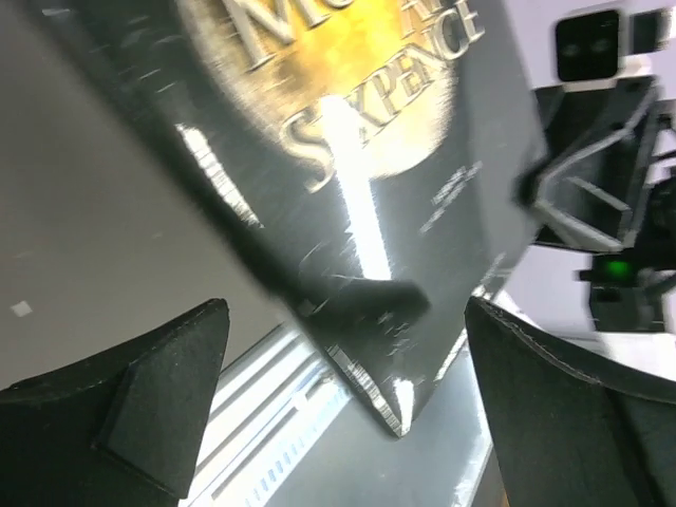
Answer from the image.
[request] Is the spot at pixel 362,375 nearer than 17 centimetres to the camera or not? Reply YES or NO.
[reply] YES
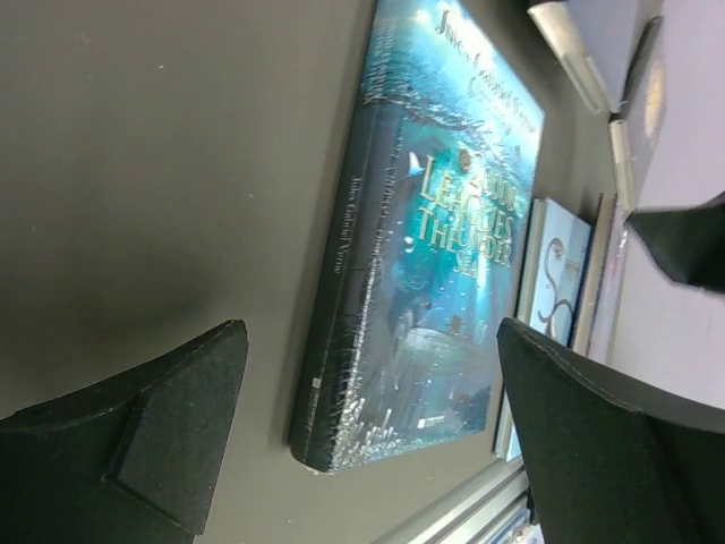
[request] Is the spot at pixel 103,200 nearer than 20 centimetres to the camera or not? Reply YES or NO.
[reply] YES
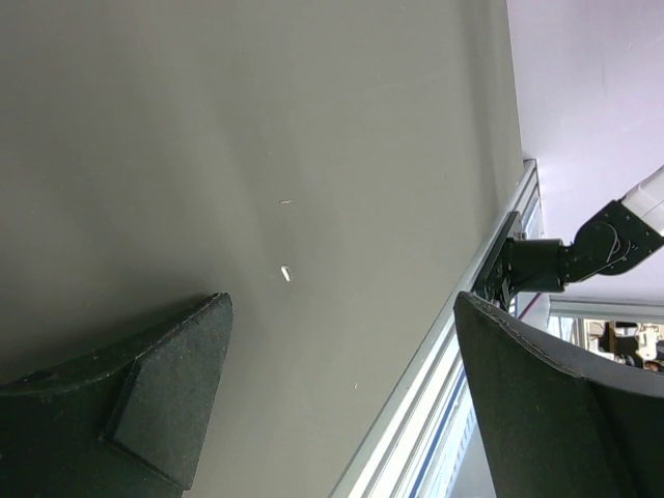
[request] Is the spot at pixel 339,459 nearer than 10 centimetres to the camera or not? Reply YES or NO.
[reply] NO
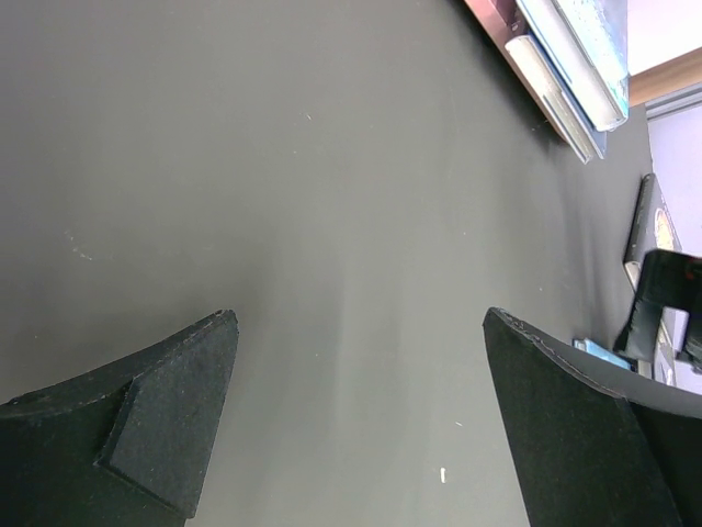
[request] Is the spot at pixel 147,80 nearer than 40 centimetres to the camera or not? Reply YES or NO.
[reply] YES
